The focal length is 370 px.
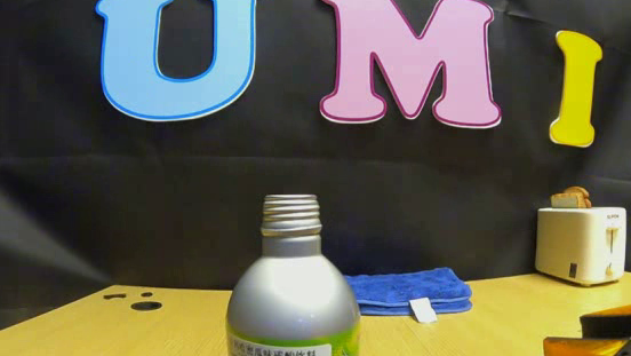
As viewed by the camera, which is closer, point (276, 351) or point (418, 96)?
point (276, 351)

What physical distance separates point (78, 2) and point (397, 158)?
2.255 feet

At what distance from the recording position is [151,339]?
377 mm

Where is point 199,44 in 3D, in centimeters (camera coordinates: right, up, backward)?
(-18.8, 25.7, -55.1)

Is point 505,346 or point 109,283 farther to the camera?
point 109,283

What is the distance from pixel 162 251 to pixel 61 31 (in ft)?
1.696

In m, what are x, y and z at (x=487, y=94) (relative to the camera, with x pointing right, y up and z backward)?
(0.324, 0.183, -0.621)

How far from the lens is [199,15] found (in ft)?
1.792

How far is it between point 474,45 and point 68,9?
0.772 meters

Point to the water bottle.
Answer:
(293, 351)

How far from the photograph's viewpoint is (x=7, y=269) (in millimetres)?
500

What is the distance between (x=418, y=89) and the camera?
599mm

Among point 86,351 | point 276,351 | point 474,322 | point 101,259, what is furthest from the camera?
point 101,259

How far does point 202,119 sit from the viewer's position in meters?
0.571

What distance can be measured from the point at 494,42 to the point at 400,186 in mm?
385

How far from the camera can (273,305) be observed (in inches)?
5.16

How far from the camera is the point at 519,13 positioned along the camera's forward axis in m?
0.621

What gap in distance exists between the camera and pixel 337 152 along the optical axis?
608 millimetres
